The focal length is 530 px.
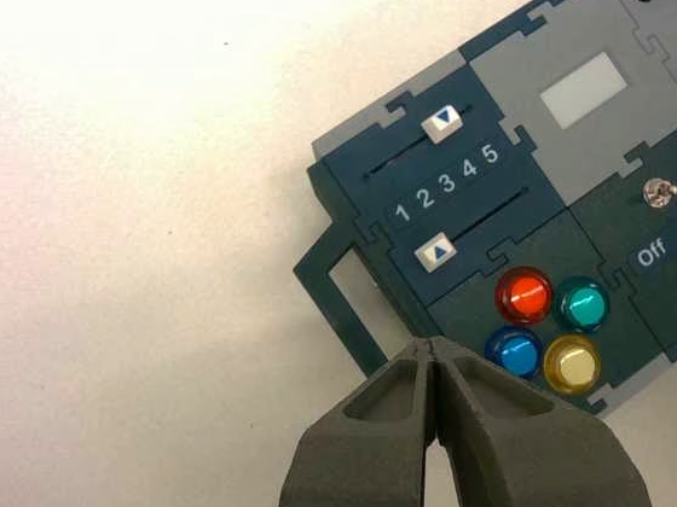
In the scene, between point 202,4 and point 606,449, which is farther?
point 202,4

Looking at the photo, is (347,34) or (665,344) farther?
(347,34)

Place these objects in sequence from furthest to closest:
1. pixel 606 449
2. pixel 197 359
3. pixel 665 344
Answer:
pixel 197 359
pixel 665 344
pixel 606 449

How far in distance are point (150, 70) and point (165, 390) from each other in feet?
0.731

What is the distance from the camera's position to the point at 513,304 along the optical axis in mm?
273

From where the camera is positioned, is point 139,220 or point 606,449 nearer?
point 606,449

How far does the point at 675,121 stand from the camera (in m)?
0.287

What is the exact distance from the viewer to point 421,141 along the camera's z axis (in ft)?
0.946

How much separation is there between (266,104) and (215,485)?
0.877 feet

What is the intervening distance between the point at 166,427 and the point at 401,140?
248mm

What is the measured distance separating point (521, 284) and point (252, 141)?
0.213m

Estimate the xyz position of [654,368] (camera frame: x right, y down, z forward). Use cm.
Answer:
(17.9, 6.6, 27.7)

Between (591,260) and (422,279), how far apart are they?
0.097m

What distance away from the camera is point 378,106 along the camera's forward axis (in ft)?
0.953

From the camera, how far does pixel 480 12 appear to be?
0.383 m

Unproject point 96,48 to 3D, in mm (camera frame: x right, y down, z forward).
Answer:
(-167, -143, 386)

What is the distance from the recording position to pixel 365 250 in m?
0.284

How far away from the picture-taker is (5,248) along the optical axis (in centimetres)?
37.7

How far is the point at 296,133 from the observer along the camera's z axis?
379mm

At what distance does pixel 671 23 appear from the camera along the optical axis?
0.954ft

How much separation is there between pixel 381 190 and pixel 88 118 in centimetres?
22.5

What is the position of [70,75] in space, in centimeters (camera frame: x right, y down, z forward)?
(-18.3, -12.4, 38.5)

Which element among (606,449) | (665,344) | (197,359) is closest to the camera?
(606,449)
